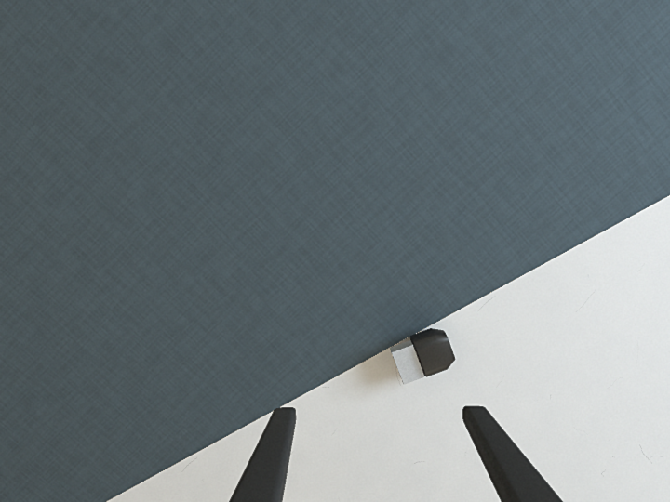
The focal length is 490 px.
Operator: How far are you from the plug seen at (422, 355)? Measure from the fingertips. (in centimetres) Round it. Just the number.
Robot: 12
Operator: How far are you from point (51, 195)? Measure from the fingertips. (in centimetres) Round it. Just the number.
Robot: 21
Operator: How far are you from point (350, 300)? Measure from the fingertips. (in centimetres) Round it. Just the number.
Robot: 13
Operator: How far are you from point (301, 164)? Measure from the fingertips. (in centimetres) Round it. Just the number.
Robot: 15
